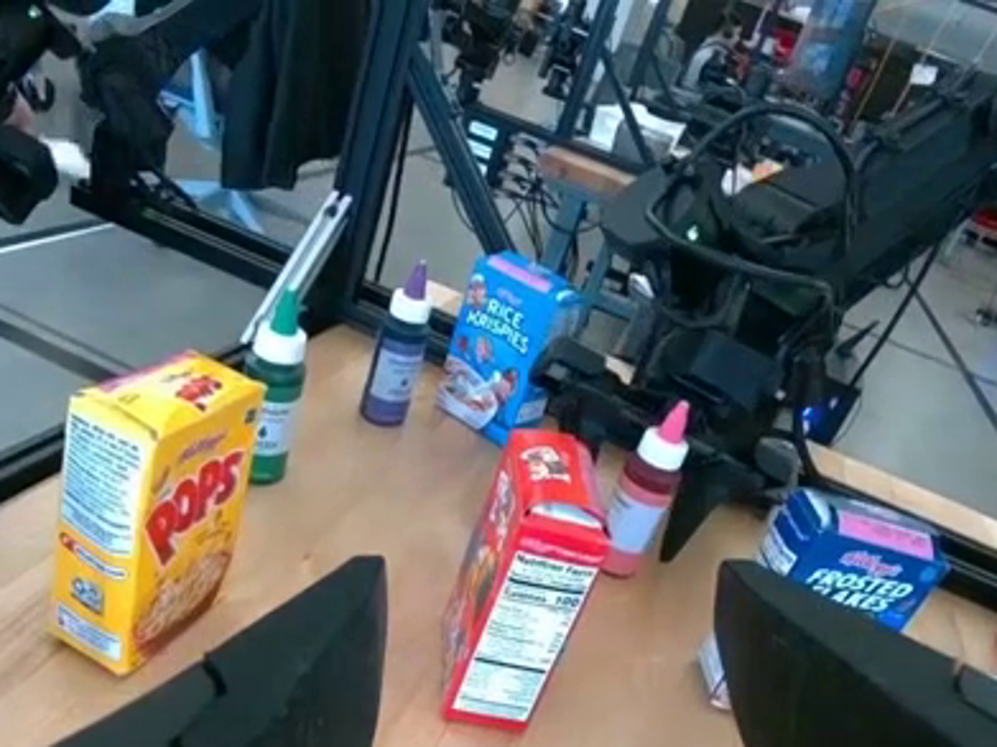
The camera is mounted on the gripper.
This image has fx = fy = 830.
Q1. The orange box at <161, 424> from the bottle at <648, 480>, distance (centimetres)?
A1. 29.0 cm

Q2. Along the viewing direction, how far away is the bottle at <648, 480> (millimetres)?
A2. 495 mm

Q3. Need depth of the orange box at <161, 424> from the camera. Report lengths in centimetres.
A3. 30.4 cm

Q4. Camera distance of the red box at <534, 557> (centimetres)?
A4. 33.7 cm

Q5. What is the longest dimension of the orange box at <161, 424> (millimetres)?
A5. 135 mm

